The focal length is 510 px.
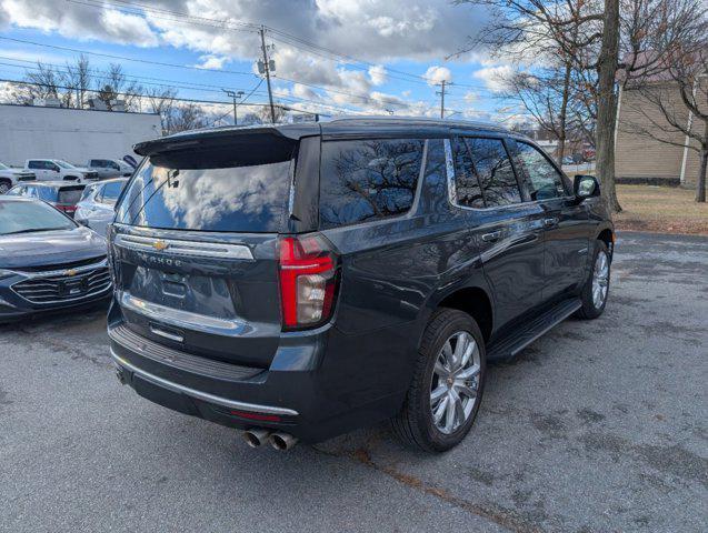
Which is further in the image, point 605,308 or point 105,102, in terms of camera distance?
point 105,102

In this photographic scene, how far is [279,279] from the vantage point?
228 centimetres

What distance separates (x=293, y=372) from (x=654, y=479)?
80.0 inches

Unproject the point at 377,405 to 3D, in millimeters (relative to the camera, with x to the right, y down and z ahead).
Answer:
(117, 700, 2568)

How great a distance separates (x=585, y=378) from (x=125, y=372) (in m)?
3.32

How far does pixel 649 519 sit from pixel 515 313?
5.29 ft

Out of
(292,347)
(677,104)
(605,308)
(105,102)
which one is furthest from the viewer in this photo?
(105,102)

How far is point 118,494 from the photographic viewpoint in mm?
2732

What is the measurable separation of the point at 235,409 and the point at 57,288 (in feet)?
13.9

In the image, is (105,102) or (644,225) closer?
(644,225)

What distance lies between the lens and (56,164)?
102 feet

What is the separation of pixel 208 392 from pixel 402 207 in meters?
1.37

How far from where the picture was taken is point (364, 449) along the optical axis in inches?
124

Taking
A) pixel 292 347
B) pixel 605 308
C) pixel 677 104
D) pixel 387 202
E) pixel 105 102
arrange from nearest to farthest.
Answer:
pixel 292 347 < pixel 387 202 < pixel 605 308 < pixel 677 104 < pixel 105 102

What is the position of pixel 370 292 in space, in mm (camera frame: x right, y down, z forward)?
(80, 125, 2441)

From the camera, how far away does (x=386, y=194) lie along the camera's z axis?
107 inches

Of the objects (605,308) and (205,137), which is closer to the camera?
(205,137)

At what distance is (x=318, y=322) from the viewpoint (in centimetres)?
229

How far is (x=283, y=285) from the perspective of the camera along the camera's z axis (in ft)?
7.47

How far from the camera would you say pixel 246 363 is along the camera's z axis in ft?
8.03

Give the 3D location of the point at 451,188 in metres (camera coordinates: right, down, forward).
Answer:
(0.60, -0.48, 3.15)

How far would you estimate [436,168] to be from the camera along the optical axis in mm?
3068

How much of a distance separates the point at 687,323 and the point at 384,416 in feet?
13.8
